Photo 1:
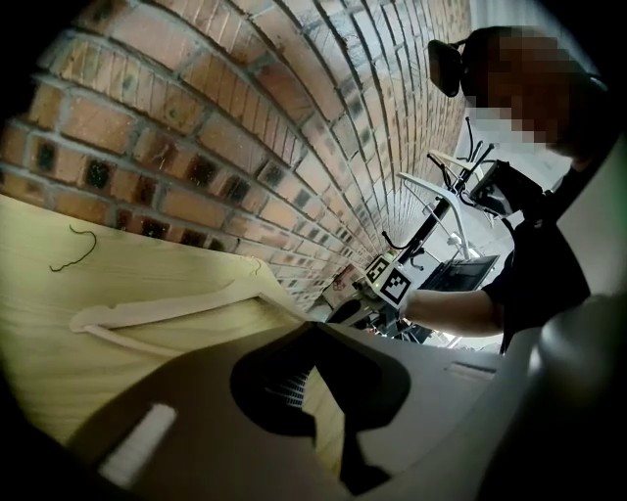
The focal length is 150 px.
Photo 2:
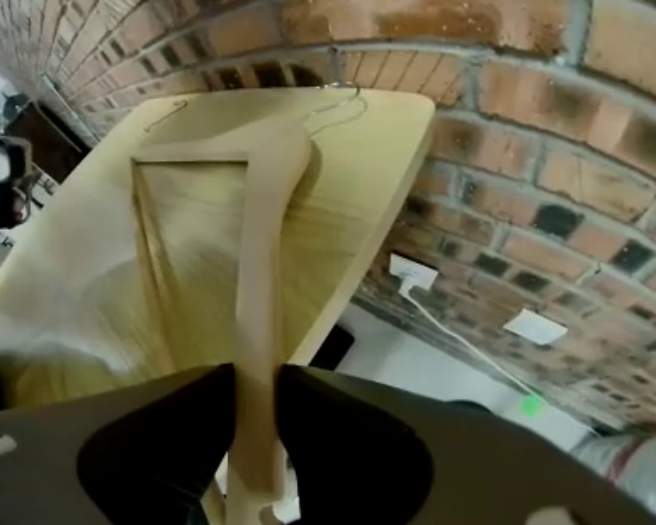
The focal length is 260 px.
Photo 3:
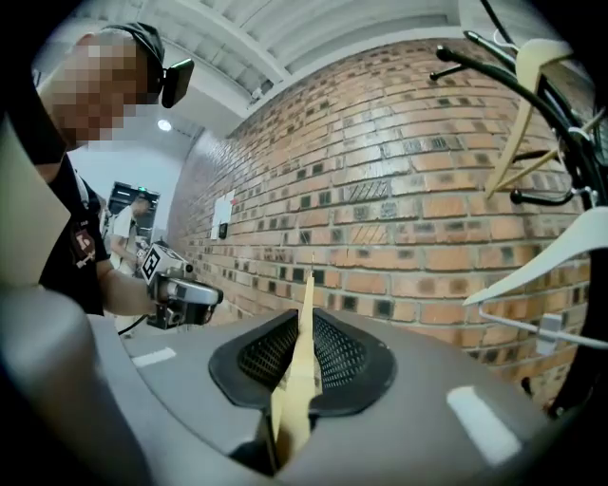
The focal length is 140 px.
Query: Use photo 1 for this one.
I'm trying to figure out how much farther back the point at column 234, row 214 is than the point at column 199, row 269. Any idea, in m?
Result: about 0.044 m
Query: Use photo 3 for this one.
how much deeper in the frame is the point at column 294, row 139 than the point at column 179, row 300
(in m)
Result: about 0.367 m
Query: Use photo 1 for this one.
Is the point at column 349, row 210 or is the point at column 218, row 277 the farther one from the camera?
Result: the point at column 349, row 210
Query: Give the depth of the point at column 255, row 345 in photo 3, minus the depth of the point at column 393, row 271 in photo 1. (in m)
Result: -0.172 m
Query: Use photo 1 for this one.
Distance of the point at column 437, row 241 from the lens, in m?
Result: about 3.353 m
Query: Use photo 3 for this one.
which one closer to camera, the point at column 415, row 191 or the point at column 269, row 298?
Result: the point at column 415, row 191
